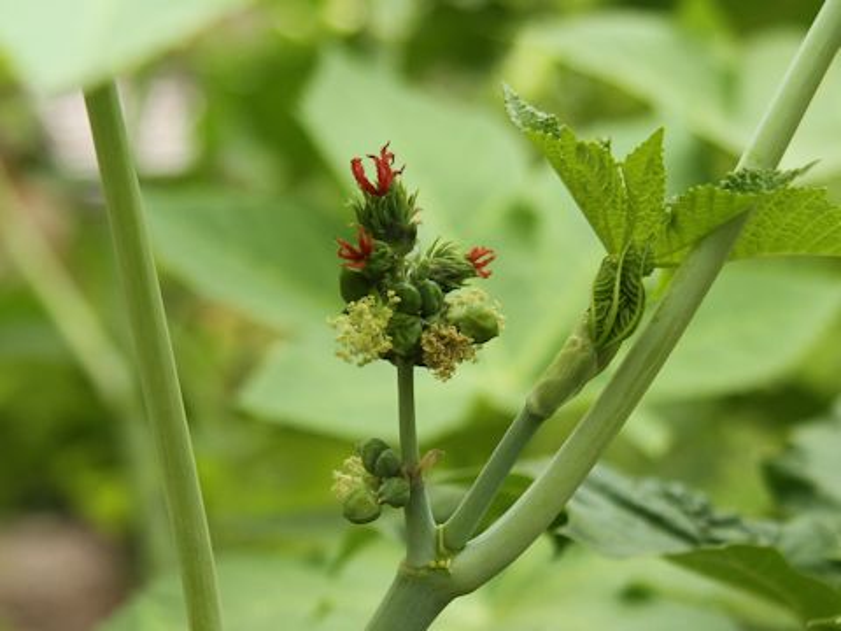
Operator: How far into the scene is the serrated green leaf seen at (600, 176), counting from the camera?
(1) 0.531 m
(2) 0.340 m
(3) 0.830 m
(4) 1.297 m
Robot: 1
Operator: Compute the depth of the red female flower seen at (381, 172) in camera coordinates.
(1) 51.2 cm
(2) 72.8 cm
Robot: 1
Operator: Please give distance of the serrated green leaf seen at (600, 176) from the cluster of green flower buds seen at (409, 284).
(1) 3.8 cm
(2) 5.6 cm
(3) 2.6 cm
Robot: 2
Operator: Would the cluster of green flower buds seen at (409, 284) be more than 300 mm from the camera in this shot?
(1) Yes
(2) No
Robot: 1
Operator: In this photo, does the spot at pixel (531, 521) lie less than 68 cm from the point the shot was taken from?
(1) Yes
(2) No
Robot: 1
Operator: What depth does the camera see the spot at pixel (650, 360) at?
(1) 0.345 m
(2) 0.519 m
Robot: 2
